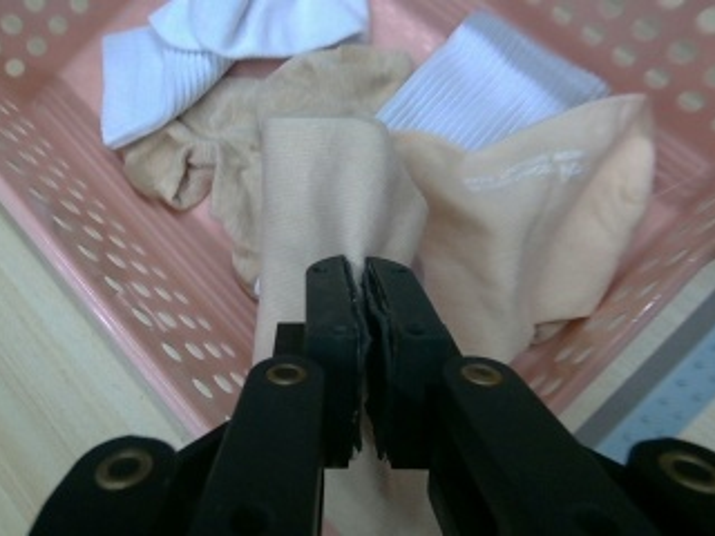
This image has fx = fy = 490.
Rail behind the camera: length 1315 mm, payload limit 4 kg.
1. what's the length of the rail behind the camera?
1315 mm
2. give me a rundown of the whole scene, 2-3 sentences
A pink plastic basket with round and oval holes sits on a light wood-look surface, with several beige and white sock-like items inside. A black gripper reaches in from the bottom of the frame, with its jaws over a beige piece of fabric. Part of a grey and light blue item is visible at the right edge.
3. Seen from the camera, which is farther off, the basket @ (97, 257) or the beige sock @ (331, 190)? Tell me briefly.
The basket, by depth.
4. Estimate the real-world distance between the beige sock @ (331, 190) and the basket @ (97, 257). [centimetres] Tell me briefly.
Close to 8.5 centimeters.
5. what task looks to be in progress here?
Picking up or placing socks at a basket
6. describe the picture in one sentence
A black two-jaw gripper is over a pink perforated plastic basket holding beige and white socks.
